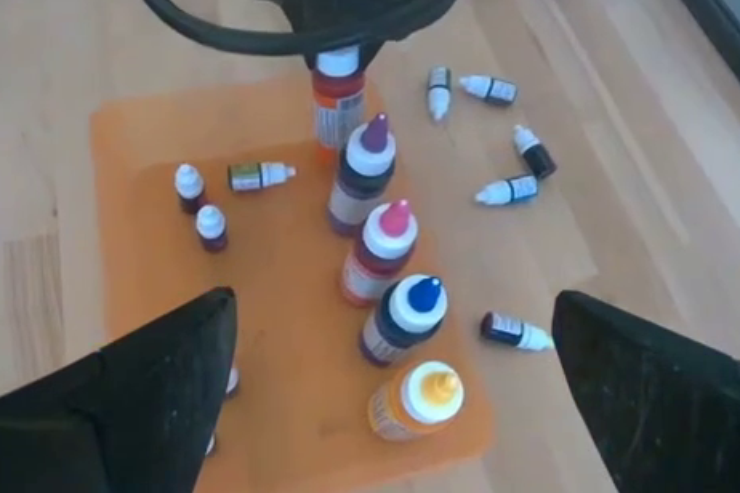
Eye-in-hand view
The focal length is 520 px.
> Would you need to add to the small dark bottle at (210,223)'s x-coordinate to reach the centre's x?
yes
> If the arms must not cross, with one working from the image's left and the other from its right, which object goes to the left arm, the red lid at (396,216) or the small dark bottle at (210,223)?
the small dark bottle
